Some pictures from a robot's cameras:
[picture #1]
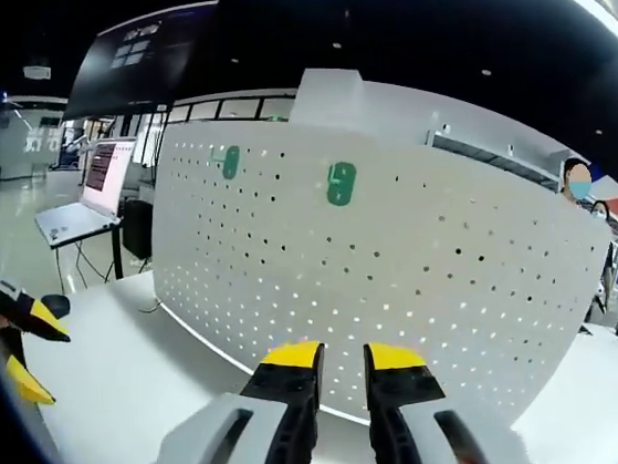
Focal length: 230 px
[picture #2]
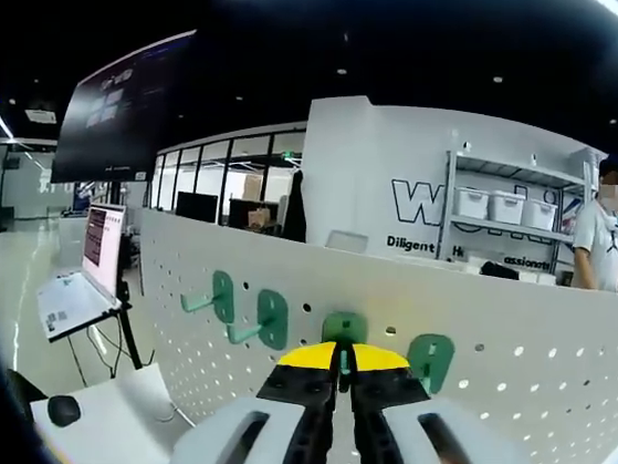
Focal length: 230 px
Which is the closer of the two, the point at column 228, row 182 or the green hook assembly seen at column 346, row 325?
The green hook assembly seen at column 346, row 325, it seems.
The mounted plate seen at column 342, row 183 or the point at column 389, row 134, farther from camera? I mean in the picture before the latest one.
Looks like the point at column 389, row 134.
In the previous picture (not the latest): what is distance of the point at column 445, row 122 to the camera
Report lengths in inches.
85.8 inches, roughly.
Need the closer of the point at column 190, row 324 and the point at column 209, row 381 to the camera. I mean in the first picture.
The point at column 209, row 381.
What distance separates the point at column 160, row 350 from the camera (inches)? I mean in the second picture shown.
It's roughly 11.0 inches from the lens.
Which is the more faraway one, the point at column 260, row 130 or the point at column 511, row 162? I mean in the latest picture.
The point at column 260, row 130 is the more distant one.
